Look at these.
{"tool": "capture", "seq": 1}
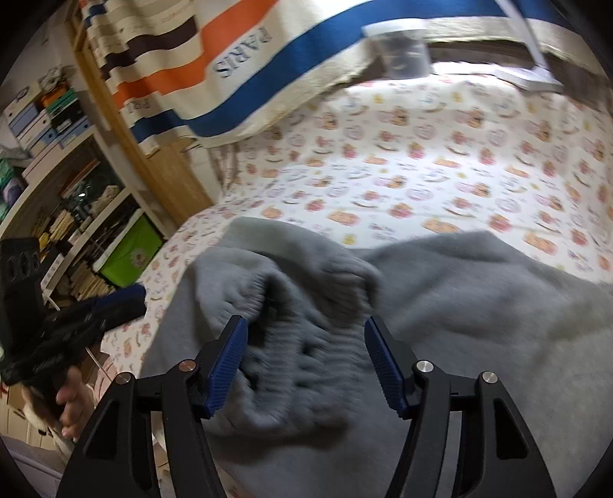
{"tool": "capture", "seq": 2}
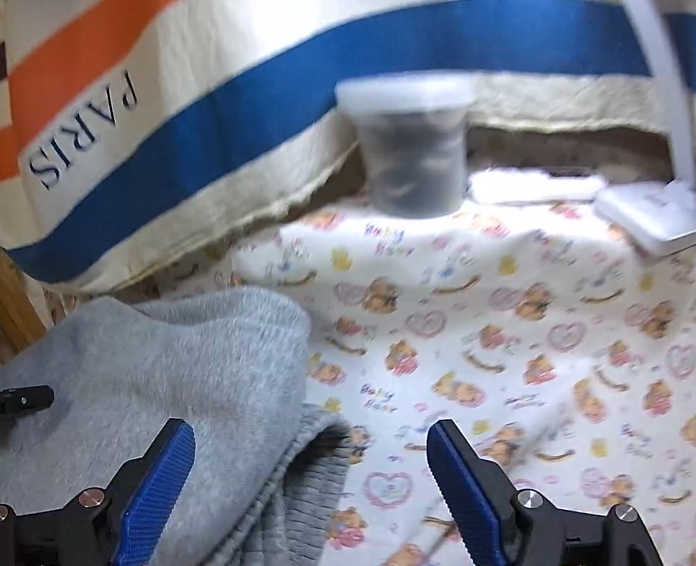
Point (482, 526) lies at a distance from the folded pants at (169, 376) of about 20 cm.
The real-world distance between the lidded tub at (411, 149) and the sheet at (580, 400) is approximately 25 cm.
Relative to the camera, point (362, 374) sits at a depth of 34 cm.
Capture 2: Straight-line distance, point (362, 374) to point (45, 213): 34 cm.
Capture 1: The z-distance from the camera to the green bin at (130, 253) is 107 cm.
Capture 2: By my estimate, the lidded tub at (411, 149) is 25 cm from the camera.
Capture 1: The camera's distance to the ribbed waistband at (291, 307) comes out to 18 cm.
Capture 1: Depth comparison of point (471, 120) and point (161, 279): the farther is point (161, 279).
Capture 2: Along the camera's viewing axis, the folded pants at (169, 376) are 20 cm out.
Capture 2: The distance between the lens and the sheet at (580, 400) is 26 cm.
